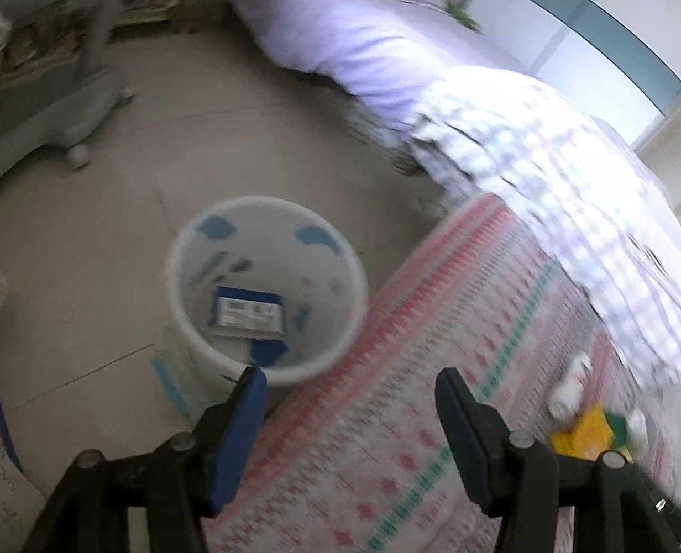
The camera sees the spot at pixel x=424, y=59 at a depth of 60 centimetres.
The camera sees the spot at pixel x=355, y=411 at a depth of 25 centimetres.
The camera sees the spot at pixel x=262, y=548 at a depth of 17 centimetres.
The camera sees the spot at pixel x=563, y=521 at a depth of 25 centimetres.
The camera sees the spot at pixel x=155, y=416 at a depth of 44 centimetres.
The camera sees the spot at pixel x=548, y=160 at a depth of 46 centimetres.
